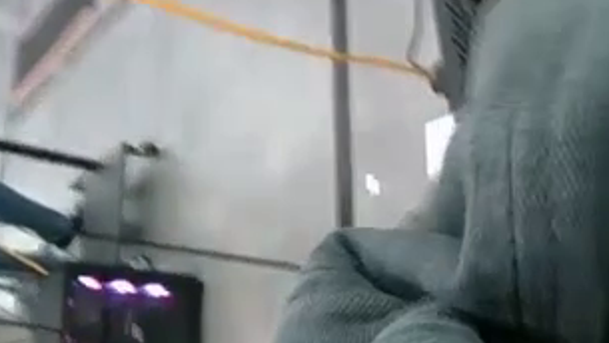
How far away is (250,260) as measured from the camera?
7.073ft

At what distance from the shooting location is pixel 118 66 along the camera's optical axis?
3.426m

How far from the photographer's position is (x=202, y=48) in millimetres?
2745

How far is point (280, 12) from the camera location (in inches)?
92.23

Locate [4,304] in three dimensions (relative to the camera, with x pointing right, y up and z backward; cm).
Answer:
(-119.8, -54.8, -279.6)

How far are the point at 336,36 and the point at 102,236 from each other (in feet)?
4.484

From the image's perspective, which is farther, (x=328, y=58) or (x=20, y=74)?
(x=20, y=74)

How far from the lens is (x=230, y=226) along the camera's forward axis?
229.5 centimetres

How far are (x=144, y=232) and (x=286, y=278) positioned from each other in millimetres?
1046

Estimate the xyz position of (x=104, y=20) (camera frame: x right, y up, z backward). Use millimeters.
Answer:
(-1022, 778, -3709)

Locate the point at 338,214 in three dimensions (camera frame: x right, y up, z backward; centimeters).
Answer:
(10.1, -12.3, -184.1)

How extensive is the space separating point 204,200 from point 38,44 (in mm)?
2542

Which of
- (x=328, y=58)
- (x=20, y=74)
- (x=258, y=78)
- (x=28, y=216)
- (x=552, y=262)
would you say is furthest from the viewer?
(x=20, y=74)

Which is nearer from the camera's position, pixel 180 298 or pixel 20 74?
pixel 180 298

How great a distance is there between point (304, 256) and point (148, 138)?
128.8 cm

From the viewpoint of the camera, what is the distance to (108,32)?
361.6cm

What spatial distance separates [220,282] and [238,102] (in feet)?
2.120

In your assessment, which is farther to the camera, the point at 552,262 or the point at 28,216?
the point at 28,216

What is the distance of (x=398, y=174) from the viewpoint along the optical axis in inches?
66.38

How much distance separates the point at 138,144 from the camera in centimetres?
298.5

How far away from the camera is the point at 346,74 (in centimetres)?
195.8

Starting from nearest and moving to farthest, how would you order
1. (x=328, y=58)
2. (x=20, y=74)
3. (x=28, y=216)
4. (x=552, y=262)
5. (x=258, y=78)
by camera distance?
1. (x=552, y=262)
2. (x=328, y=58)
3. (x=258, y=78)
4. (x=28, y=216)
5. (x=20, y=74)

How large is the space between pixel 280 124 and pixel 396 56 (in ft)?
1.717
